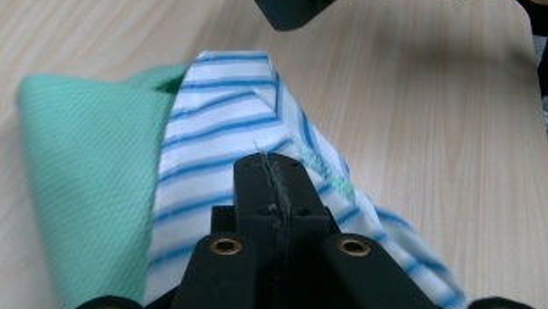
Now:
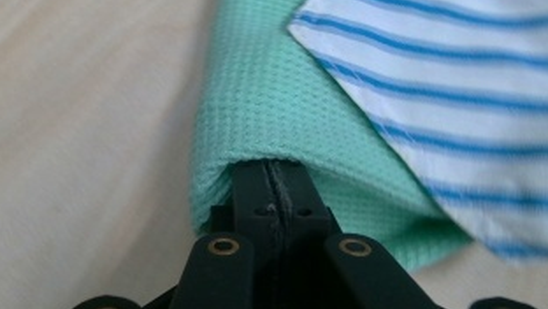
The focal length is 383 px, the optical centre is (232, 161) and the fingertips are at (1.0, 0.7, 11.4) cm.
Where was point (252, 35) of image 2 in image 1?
[83, 276]
